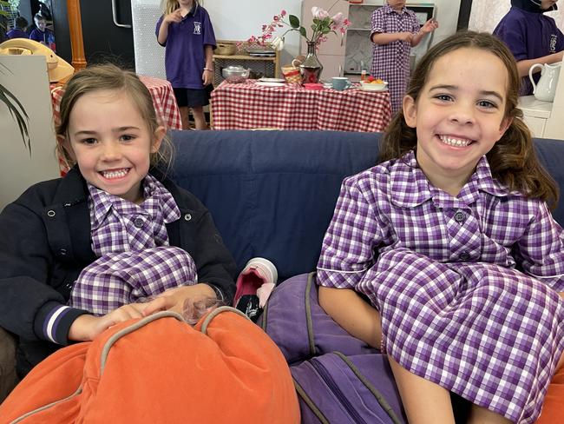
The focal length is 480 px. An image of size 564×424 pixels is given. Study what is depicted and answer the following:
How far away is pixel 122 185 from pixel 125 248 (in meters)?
0.14

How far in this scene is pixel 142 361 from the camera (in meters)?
0.69

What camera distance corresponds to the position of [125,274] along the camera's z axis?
39.2 inches

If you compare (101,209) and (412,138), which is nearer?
(101,209)

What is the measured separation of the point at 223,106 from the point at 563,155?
1.81 meters

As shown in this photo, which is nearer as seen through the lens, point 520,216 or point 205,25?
point 520,216

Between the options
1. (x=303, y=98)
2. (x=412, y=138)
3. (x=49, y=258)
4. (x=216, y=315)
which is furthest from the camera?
(x=303, y=98)

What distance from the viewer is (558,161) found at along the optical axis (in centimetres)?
136

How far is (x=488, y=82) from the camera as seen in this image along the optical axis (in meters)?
1.05

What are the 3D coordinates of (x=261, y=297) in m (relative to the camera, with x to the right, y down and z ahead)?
(-0.05, 0.22, 1.24)

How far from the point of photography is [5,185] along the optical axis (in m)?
1.57

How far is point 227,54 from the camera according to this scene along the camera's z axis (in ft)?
16.4

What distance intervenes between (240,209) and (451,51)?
0.69 m

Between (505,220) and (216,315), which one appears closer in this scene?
(216,315)

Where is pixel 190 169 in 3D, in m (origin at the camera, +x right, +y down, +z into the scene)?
(-0.26, -0.12, 1.35)

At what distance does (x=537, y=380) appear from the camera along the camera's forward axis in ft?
2.63

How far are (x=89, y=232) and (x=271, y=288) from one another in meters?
0.48

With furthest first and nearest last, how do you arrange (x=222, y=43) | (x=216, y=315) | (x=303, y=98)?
(x=222, y=43) > (x=303, y=98) > (x=216, y=315)

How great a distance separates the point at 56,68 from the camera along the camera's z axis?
7.04 ft

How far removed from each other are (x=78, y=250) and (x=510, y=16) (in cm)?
249

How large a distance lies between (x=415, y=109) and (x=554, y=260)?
48 centimetres

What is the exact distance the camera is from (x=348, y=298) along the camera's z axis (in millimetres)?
1107

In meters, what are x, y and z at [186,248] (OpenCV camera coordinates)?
(-0.23, 0.09, 1.15)
